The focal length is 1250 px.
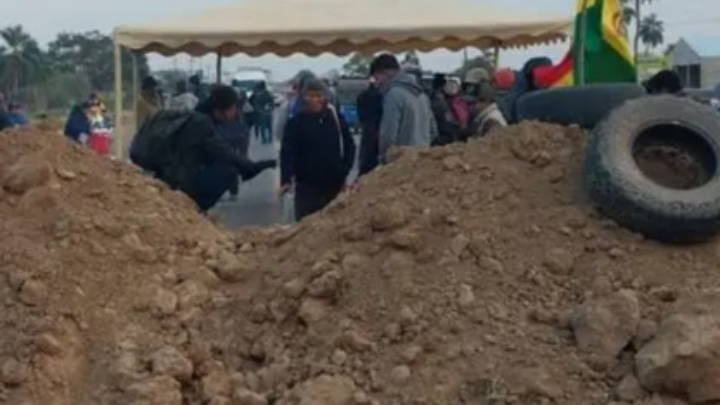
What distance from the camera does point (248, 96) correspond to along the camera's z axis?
29.9 metres

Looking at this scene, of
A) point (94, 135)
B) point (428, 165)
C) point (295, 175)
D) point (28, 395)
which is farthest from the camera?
point (94, 135)

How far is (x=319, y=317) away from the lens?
176 inches

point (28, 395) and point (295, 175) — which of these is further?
point (295, 175)

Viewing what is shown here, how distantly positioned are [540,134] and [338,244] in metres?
1.06

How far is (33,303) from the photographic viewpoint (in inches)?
184

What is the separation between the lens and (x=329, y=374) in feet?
13.7

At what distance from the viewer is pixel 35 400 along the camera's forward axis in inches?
170

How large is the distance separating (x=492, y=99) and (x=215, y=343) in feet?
14.2

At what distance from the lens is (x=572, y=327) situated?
4.30 metres

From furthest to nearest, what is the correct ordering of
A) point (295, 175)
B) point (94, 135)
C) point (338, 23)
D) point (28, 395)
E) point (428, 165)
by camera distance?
point (94, 135), point (338, 23), point (295, 175), point (428, 165), point (28, 395)

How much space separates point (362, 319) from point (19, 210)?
169 centimetres

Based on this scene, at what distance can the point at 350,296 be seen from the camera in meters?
4.53

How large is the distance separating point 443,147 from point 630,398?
1.75 metres

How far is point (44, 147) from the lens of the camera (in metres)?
5.72

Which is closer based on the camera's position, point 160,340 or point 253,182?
point 160,340

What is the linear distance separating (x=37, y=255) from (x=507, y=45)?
8.29 meters

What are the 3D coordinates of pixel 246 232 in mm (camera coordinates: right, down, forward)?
(-523, 140, 5773)

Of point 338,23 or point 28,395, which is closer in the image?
point 28,395

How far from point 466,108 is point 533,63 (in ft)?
1.97

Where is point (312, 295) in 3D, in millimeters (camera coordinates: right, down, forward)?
(-173, 337, 4567)

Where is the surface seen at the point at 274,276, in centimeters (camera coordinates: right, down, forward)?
(-34, 29, 494)

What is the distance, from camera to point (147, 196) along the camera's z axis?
18.7ft
